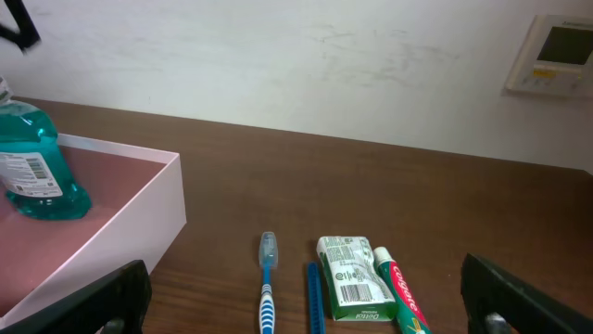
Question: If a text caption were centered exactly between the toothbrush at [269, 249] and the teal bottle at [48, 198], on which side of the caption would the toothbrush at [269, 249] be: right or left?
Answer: right

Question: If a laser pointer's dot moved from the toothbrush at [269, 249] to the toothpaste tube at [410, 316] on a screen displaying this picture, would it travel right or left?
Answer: right

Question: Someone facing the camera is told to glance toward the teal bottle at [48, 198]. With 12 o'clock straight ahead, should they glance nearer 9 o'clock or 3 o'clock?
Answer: 3 o'clock

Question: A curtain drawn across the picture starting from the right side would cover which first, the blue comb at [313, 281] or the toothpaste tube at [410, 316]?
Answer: the toothpaste tube

